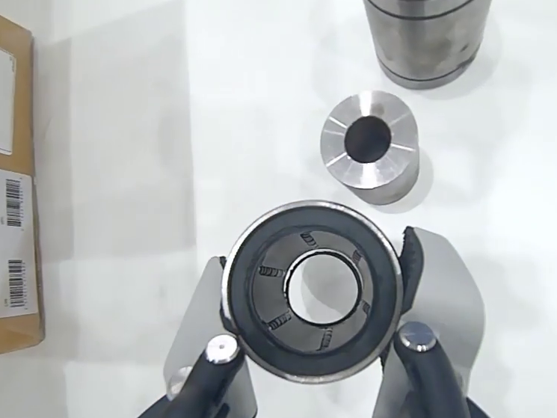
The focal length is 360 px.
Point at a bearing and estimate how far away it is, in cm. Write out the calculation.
Location: (246, 291)
Endpoints: (313, 200), (313, 383)
Size in the image = 383 − 200 = 183 px
Physical size ≈ 4.9 cm
Distance = focal length × physical size ÷ size in the image = 360 × 4.9 ÷ 183 = 9.6 cm
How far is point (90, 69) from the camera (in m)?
0.239
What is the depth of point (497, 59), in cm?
16.3
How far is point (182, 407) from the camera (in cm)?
7.6
